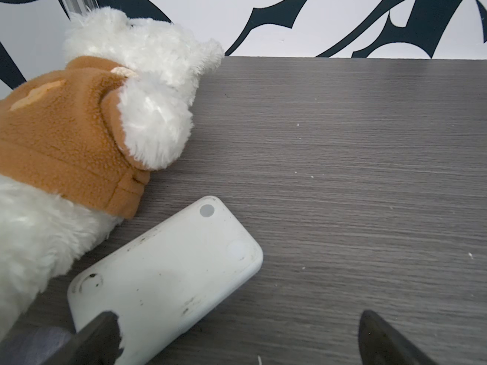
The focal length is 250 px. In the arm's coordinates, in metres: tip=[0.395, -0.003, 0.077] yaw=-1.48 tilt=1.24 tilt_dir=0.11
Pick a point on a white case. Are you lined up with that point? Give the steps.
White case: at (164, 279)
Spot straight below the gripper: (236, 364)
Offset right in the image ≈ -0.042 m
Offset up in the image ≈ 0.035 m
Image right, in the arm's axes = (cos(yaw), sin(yaw)) = (cos(-1.48), sin(-1.48)) = (0.091, -0.996)
Image up, in the arm's axes = (-sin(yaw), cos(yaw)) = (0.996, 0.091)
Move = offset right * image right + offset up * image up = -0.042 * (0.091, -0.996) + 0.035 * (0.996, 0.091) = (0.031, 0.045) m
Target = tip + move = (0.395, -0.003) + (0.031, 0.045) = (0.426, 0.042) m
Length of the move = sqrt(0.031^2 + 0.045^2) = 0.055 m
Lined up (within 0.02 m)? 0.055 >= 0.02, so no
